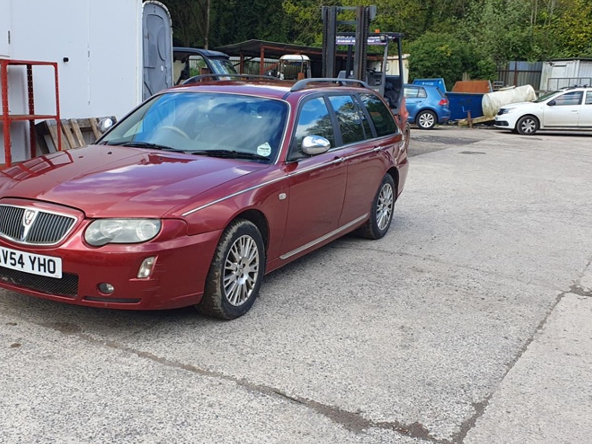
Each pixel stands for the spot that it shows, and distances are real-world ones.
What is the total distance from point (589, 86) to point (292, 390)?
96.4 feet

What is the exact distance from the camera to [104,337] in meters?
4.28

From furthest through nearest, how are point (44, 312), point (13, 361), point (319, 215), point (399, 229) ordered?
point (399, 229) → point (319, 215) → point (44, 312) → point (13, 361)

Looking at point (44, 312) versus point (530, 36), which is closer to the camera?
point (44, 312)

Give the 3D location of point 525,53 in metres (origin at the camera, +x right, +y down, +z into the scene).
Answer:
(11.16, -8.21, 36.31)

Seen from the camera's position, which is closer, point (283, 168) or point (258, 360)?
point (258, 360)

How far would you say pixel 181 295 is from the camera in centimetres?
431

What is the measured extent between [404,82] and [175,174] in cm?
2002

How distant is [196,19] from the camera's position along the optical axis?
124 feet

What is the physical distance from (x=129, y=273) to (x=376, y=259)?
10.6 feet

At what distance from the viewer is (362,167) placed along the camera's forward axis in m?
6.67

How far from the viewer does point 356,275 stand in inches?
242

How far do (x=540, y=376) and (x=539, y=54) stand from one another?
35.1m

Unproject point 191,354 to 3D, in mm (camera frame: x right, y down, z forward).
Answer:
(-621, 789, 4140)

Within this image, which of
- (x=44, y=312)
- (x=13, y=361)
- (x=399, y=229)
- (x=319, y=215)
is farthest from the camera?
(x=399, y=229)

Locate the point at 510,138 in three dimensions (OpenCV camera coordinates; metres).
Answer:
(6.62, -2.56, 22.90)

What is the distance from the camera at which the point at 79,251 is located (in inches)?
157

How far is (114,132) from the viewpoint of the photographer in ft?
19.1

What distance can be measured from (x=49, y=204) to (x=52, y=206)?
3 centimetres

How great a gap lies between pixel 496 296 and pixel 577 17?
3640cm

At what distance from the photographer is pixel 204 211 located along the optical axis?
436 centimetres

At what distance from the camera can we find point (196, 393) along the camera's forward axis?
11.9ft

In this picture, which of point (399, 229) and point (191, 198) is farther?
point (399, 229)
